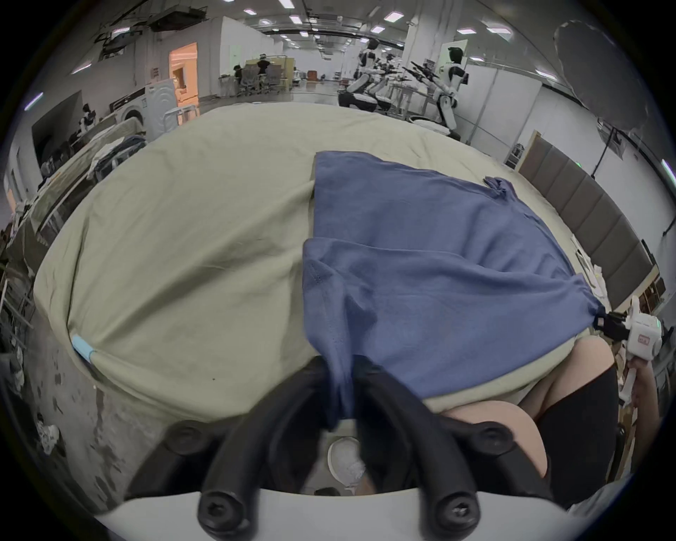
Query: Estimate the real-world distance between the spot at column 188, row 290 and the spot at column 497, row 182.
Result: 28 inches.
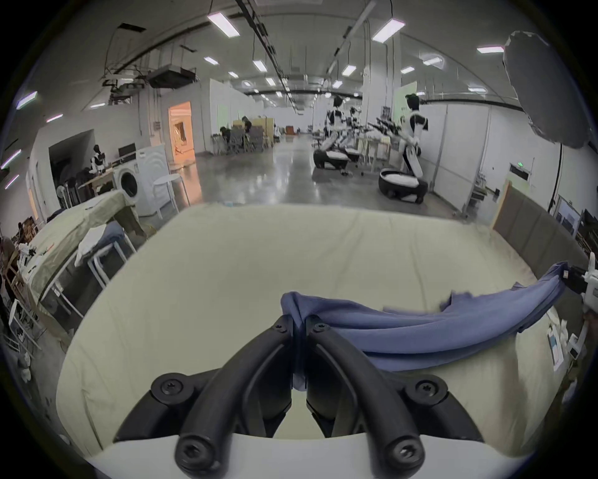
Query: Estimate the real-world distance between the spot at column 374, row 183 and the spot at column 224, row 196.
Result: 98 inches.
